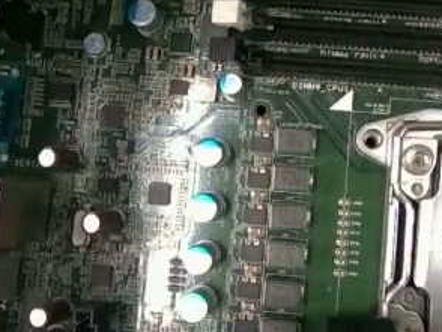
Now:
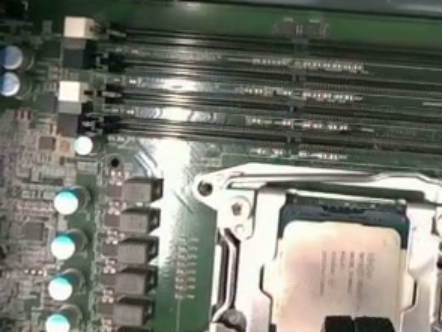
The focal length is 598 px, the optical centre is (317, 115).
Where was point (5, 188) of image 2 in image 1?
[126, 141]
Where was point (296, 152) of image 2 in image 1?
out of view
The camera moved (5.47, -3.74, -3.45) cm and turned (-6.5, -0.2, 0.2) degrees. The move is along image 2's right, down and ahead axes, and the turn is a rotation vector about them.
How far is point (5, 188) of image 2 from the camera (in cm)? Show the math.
In image 1: (126, 141)
Lens distortion: small
Without the rotation = (126, 141) rotated by (6.5, 0.2, -0.2) degrees = (128, 74)
Parallax in x = 128 − 5 = 123 px
Pixels from centre = 128 − 317 = -189 px
Depth = (focal length × move right − pixels from centre × move ahead) ÷ parallax = (598 × 5.47 − (-189) × (-3.45)) ÷ 123 = (3271.06 − 652.05) ÷ 123 = 2619.01 ÷ 123 = 21.3 cm
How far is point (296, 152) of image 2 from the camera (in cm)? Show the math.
In image 1: out of view, so can't triangulate
Estimated depth ≈ 20.3 cm
